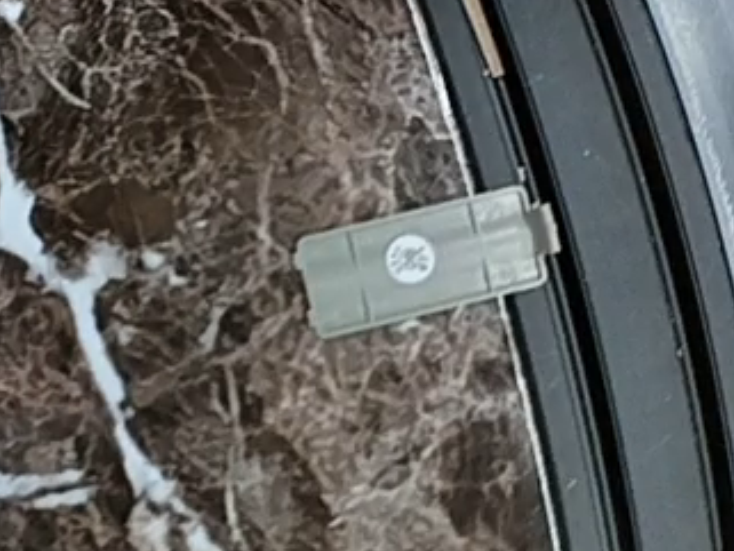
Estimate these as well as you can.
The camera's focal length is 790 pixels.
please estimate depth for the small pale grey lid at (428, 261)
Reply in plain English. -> The small pale grey lid at (428, 261) is at a depth of 0.182 m.
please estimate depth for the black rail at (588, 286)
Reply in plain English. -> The black rail at (588, 286) is at a depth of 0.185 m.
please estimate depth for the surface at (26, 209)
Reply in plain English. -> The surface at (26, 209) is at a depth of 0.182 m.
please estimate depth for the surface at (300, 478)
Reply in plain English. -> The surface at (300, 478) is at a depth of 0.182 m.
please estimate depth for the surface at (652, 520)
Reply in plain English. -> The surface at (652, 520) is at a depth of 0.184 m.
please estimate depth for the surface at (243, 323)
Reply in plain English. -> The surface at (243, 323) is at a depth of 0.182 m.
